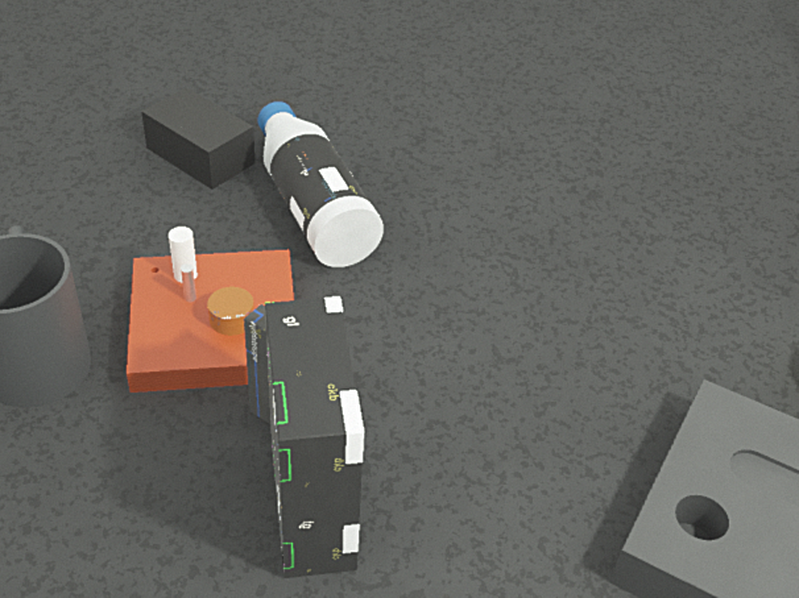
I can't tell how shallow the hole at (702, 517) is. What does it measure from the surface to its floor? ~3 centimetres
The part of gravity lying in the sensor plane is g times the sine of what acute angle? ~45 deg
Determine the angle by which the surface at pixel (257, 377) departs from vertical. ~0 deg
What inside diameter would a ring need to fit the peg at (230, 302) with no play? ~3 centimetres
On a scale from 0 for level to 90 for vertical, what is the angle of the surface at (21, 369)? ~90 deg
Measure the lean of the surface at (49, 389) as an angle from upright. ~0 deg
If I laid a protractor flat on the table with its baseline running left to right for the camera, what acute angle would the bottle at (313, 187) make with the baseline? ~66 deg
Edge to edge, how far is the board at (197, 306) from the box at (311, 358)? ~5 centimetres
